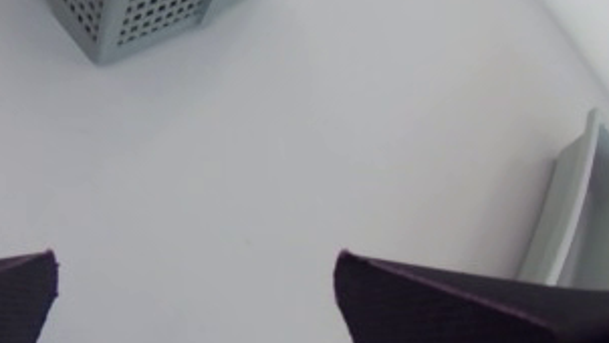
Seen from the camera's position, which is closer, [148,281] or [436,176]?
[148,281]

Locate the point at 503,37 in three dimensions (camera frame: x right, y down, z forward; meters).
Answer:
(0.209, -0.130, 0.426)

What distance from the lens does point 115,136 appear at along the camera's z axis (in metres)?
0.20

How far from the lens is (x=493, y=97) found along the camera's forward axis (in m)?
0.37

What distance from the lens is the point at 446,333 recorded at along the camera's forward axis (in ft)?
0.23

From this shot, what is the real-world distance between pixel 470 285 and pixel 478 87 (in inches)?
12.79

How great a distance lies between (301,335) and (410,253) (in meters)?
0.08

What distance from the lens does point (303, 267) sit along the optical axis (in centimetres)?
22.1

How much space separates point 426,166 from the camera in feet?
0.95

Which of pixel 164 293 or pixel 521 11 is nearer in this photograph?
pixel 164 293

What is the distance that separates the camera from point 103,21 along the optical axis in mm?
173

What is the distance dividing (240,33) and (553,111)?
0.34 m

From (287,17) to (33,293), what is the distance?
0.24 m

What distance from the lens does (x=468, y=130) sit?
1.081 feet

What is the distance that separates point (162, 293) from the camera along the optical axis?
0.18 m

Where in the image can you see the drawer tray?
(603,218)

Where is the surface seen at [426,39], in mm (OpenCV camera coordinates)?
(101, -103, 350)

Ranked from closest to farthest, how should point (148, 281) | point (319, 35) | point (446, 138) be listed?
point (148, 281) → point (319, 35) → point (446, 138)
